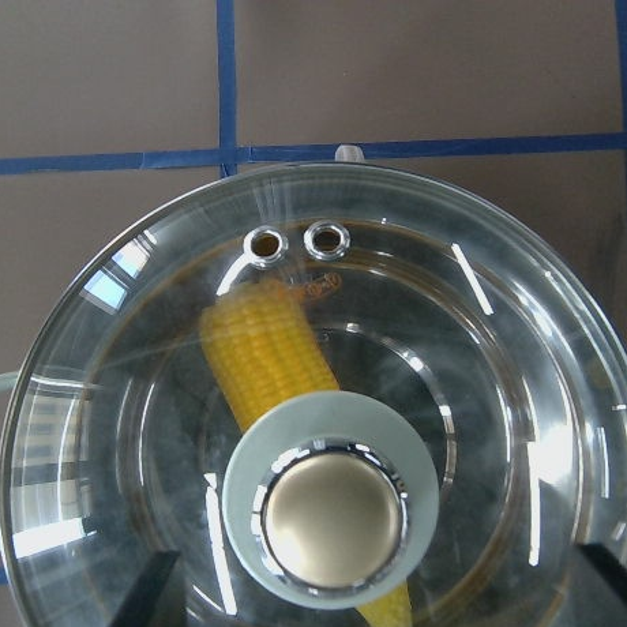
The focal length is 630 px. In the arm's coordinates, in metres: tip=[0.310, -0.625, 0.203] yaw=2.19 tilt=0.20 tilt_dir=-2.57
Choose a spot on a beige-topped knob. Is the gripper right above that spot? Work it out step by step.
Beige-topped knob: pixel (335, 517)
Where the gripper would land: (370, 553)
Offset right in the image ≈ -0.009 m
Offset up in the image ≈ 0.009 m
Image right, in the arm's axes = (cos(yaw), sin(yaw)) = (cos(2.19), sin(2.19)) = (-0.580, 0.814)
Image up, in the arm's axes = (-sin(yaw), cos(yaw)) = (-0.814, -0.580)
Move = offset right · image right + offset up · image up = -0.009 · (-0.580, 0.814) + 0.009 · (-0.814, -0.580) = (-0.002, -0.013) m
Goal = tip + move = (0.310, -0.625) + (-0.002, -0.013) = (0.308, -0.638) m
Distance to move = √((-0.002)² + (-0.013)²) = 0.013 m
Lined up (within 0.02 m)? 0.013 < 0.02, so yes
